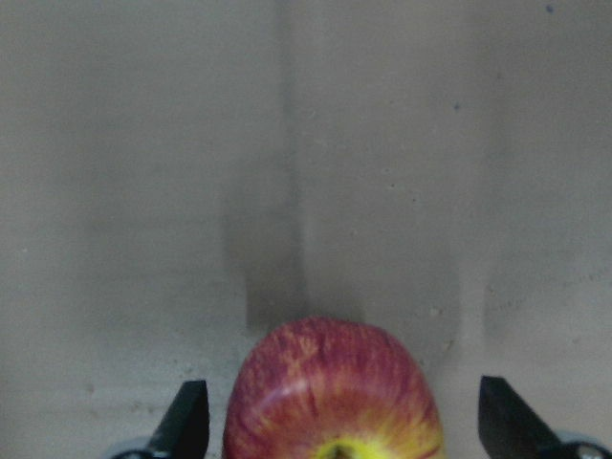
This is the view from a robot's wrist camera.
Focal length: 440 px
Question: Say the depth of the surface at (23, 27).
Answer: 160 mm

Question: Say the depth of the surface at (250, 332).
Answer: 170 mm

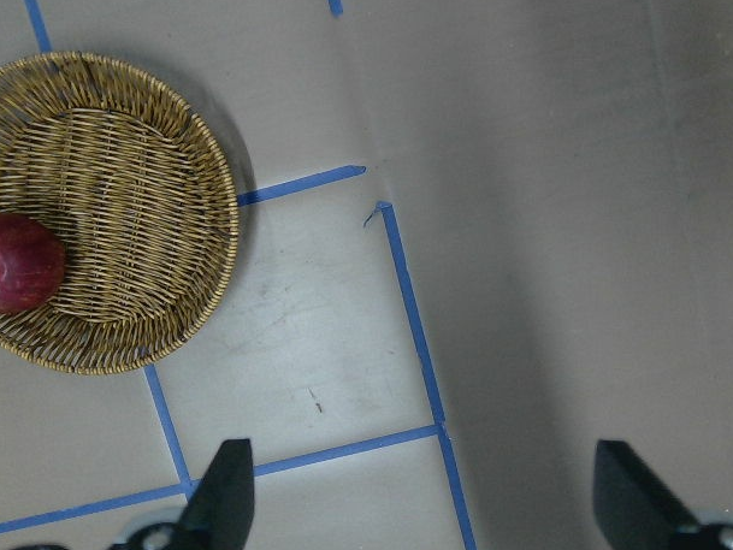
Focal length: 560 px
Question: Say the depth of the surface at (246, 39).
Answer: 448 mm

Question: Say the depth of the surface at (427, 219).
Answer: 465 mm

